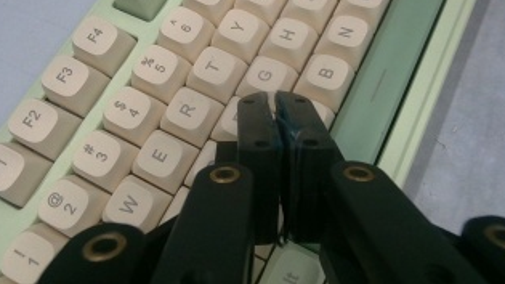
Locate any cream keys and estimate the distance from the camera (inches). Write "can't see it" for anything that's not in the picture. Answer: (214, 73), 5.0 inches
